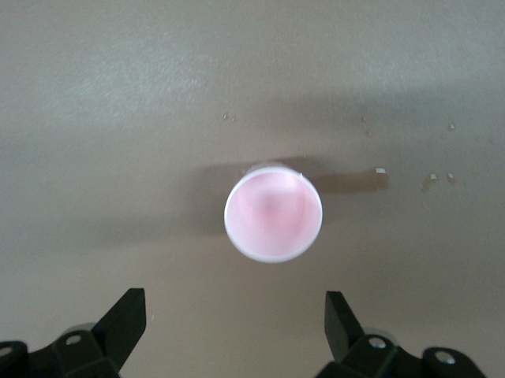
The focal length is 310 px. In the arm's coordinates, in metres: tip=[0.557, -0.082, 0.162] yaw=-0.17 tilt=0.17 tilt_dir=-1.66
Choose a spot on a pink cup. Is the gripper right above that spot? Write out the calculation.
Pink cup: at (274, 209)
Spot straight below the gripper: (240, 243)
Error right in the image: about 0.033 m
Error up in the image: about 0.003 m
Image right, in the arm's axes = (cos(yaw), sin(yaw)) = (cos(-0.17), sin(-0.17)) = (0.986, -0.169)
Image up, in the arm's axes = (-sin(yaw), cos(yaw)) = (0.169, 0.986)
Move = error right * image right + error up * image up = 0.033 * (0.986, -0.169) + 0.003 * (0.169, 0.986) = (0.033, -0.003) m
Goal = tip + move = (0.557, -0.082) + (0.033, -0.003) = (0.590, -0.085) m
Length of the move = sqrt(0.033^2 + (-0.003)^2) = 0.033 m
Lined up (within 0.02 m)? 0.033 >= 0.02, so no
